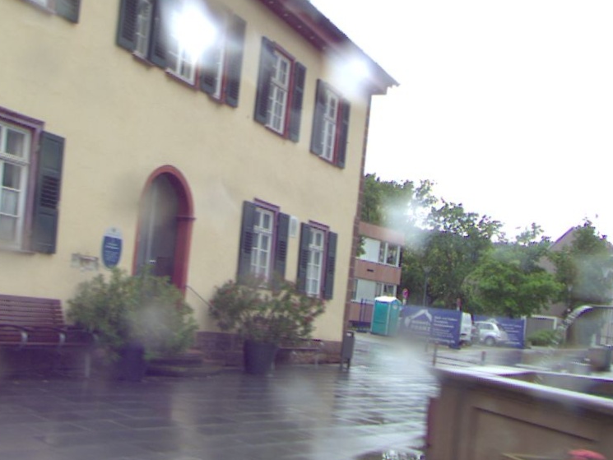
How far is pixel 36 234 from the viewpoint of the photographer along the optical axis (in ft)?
33.7

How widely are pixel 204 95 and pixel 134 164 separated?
233cm

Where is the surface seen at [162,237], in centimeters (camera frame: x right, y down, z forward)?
(-270, 13, 1487)

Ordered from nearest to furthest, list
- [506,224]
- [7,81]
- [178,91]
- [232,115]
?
[7,81] < [178,91] < [232,115] < [506,224]

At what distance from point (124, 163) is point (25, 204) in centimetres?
211

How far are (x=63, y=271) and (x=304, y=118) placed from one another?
26.9ft

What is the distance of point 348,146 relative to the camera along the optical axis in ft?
66.2

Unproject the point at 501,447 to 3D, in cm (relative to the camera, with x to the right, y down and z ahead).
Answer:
(150, 164, 656)

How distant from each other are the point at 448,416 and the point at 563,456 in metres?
1.95

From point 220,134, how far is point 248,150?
3.62ft

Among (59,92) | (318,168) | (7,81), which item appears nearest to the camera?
(7,81)

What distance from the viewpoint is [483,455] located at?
22.1ft

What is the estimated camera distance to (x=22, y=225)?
1023cm

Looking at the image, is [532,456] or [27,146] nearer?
[532,456]

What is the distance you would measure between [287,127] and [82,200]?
6.69 m

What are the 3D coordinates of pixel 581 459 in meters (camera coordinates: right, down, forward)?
(1.64, 1.35, 5.17)

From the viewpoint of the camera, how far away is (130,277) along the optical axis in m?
12.3

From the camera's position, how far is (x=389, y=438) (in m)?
9.31

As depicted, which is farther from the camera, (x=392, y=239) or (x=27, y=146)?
(x=392, y=239)

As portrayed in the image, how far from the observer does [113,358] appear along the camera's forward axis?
10281mm

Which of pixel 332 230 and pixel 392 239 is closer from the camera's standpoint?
pixel 332 230

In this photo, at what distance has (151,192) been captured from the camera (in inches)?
523

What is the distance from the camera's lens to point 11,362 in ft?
32.3
